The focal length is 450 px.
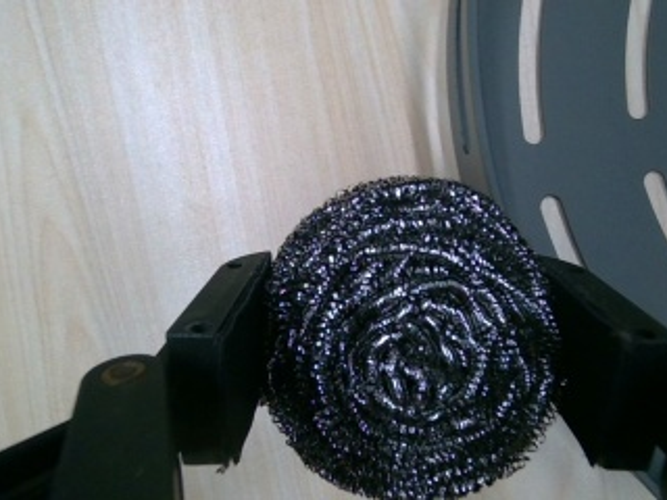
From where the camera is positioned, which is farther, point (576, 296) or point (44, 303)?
point (44, 303)

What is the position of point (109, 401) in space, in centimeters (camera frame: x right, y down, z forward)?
(-2.9, 2.0, 6.0)

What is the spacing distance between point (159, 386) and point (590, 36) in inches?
7.38

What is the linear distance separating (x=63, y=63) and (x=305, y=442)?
184 mm

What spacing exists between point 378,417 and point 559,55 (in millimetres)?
161

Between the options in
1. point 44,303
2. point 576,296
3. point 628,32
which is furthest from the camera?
point 44,303

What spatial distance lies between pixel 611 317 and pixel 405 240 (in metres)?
0.03

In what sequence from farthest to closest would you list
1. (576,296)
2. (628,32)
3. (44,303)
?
(44,303) → (628,32) → (576,296)

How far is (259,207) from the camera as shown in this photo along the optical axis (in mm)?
180

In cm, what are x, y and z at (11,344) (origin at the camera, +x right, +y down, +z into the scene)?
(-13.2, 3.9, 19.1)

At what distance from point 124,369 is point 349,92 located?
0.453 feet

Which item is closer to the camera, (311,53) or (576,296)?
(576,296)

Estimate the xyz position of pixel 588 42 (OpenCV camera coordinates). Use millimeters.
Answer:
(97, -79, 166)

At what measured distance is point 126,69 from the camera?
0.18 metres

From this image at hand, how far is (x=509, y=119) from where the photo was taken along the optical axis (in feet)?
0.56

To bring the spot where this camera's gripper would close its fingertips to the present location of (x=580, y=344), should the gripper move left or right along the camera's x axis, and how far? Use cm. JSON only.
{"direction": "right", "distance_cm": 2.7}

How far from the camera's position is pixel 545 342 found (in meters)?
0.07

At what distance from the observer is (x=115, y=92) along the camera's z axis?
0.18 m

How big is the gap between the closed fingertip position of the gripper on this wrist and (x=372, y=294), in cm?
4.6

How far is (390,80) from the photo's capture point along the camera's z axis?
17.3 centimetres

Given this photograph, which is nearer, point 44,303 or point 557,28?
point 557,28

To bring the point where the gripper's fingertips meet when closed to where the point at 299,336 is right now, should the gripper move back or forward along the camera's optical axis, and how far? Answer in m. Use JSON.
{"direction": "back", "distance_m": 0.041}

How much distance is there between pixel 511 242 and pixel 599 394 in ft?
0.09

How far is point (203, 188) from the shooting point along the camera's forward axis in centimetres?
18.1

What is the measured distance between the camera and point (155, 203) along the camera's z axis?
0.18 meters

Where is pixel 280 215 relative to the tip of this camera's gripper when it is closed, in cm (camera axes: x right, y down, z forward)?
(-3.5, -2.0, 6.8)

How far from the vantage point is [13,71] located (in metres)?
0.18
